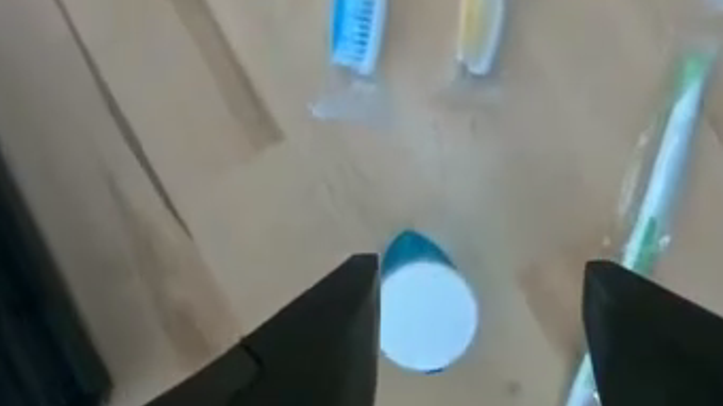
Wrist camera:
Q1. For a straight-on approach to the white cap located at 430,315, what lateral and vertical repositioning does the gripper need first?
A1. Left: 0.8 centimetres, then down: 3.9 centimetres

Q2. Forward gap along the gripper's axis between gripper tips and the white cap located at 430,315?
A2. 5.3 centimetres

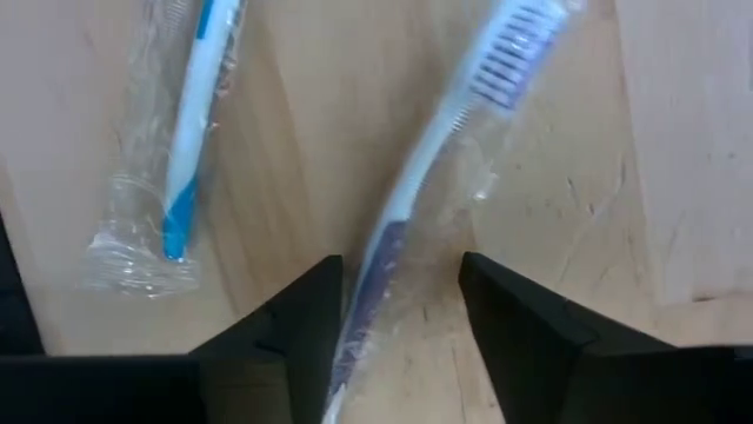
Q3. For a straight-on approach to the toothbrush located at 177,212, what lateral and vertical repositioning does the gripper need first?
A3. Left: 6.3 centimetres, then up: 1.9 centimetres

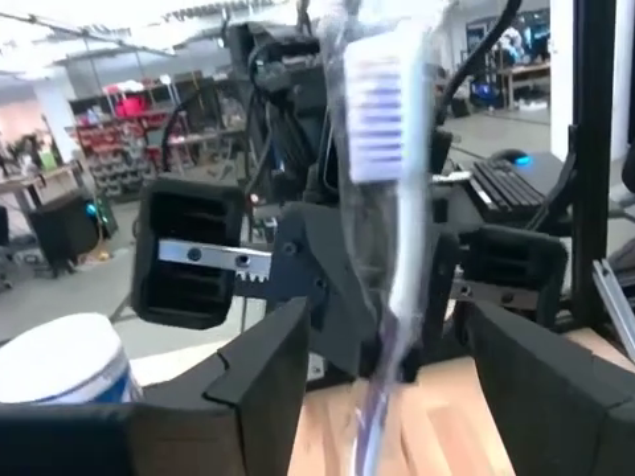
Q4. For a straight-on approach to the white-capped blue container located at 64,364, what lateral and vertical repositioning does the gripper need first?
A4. Left: 28.9 centimetres, then down: 19.4 centimetres

